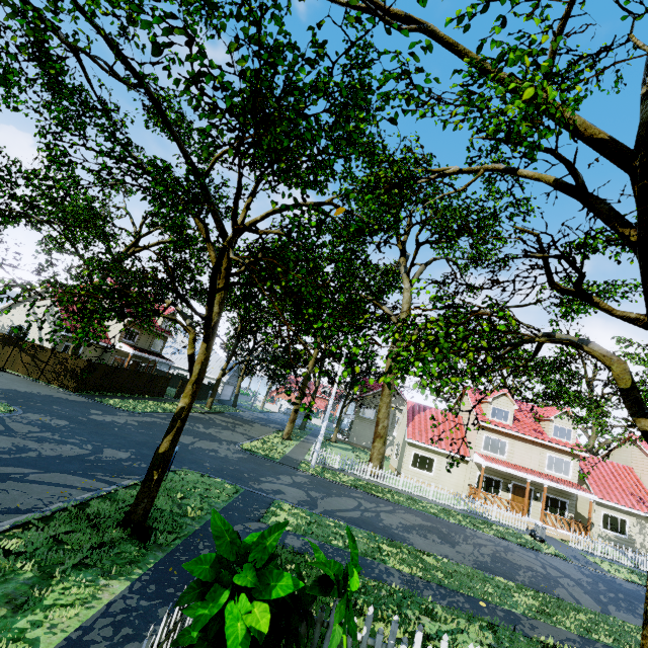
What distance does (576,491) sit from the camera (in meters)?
23.4

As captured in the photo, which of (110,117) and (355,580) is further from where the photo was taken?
(110,117)

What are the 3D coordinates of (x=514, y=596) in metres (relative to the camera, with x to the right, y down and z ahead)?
(5.98, 8.55, 10.16)

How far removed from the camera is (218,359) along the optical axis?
50969mm

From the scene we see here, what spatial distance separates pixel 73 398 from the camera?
19.7 m

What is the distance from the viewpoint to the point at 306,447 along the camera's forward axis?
29.3 m

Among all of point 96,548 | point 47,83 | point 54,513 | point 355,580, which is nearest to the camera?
point 355,580

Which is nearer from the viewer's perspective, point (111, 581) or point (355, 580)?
point (355, 580)

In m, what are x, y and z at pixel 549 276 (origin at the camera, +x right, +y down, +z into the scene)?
(3.64, -0.76, 5.24)

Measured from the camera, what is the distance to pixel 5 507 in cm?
686

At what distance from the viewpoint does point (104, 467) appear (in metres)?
10.6

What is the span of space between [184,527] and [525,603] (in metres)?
10.4

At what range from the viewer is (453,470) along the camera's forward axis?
1053 inches

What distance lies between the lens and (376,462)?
24.4 meters

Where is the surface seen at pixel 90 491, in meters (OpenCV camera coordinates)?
(-6.30, 4.52, 8.74)

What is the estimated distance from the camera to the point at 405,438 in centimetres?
2752

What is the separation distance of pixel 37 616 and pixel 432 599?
8375mm

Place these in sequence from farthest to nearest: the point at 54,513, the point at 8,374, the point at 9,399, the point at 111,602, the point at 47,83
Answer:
the point at 8,374 → the point at 9,399 → the point at 47,83 → the point at 54,513 → the point at 111,602

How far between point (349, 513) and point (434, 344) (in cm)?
1095

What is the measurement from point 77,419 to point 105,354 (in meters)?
18.2

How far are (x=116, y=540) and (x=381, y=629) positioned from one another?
552cm

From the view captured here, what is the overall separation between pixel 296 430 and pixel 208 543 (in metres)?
34.8

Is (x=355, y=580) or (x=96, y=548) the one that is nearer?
(x=355, y=580)
